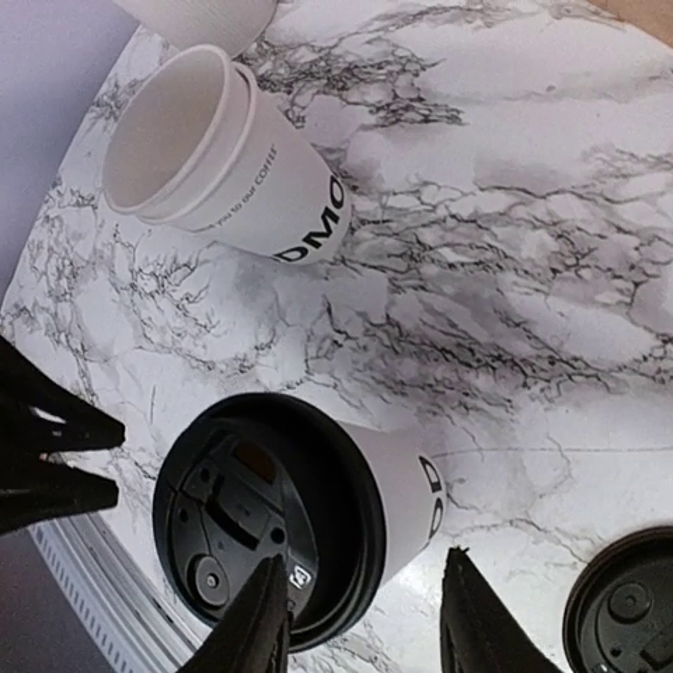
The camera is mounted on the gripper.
### Starting from the current fingertip position, how should the arm move in the gripper frame to reach the round black plastic lid at (661, 602)?
Right: 125mm / down: 80mm / forward: 26mm

### How far left/right must the TCP travel to sit in line with the lidless white cup at (227, 24)?
Left: 114mm

### Ignoring left-right and up-down, how far ahead of the fingers along the gripper's pointing direction is the lidless white cup at (227, 24)?
~379mm

### In the gripper's camera frame: up or down to point at the lidless white cup at (227, 24)?
Up

